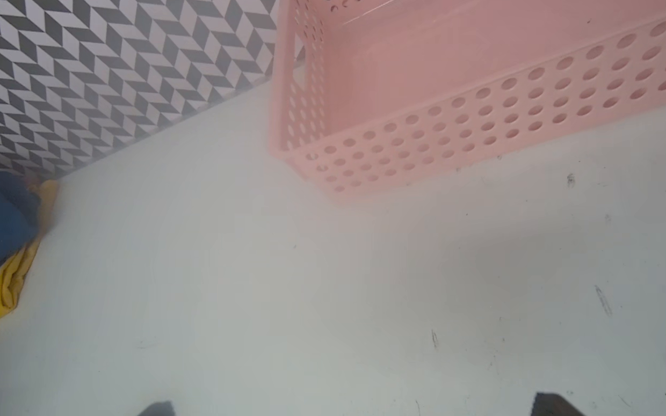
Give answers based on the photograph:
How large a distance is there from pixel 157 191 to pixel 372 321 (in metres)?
0.294

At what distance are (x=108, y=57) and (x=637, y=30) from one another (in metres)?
0.520

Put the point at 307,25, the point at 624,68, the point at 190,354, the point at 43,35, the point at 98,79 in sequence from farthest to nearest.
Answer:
the point at 98,79 → the point at 43,35 → the point at 307,25 → the point at 190,354 → the point at 624,68

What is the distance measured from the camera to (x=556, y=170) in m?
0.250

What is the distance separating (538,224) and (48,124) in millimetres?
651

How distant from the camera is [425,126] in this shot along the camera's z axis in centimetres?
23.0

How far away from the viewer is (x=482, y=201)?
259mm

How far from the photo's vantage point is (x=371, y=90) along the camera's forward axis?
0.345 m

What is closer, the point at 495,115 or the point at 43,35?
the point at 495,115

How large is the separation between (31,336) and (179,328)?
210 millimetres

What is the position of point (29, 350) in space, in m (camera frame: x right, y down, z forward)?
(-0.325, 0.142, 0.369)

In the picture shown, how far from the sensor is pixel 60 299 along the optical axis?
1.271 ft

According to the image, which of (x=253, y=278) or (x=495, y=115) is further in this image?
(x=253, y=278)

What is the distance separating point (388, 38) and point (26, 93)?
503mm

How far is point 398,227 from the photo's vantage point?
10.83 inches

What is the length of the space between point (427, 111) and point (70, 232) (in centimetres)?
45.5

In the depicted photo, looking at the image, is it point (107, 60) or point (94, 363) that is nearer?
point (94, 363)

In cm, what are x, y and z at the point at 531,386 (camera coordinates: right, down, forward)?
(10.9, 9.1, 20.6)

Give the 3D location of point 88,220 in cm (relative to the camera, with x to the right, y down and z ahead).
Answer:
(-30.7, 1.5, 43.5)

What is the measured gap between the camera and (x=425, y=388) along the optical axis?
0.734ft

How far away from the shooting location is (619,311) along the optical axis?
207 mm

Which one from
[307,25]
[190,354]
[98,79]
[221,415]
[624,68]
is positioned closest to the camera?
[624,68]

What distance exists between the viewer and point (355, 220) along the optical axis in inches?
11.44
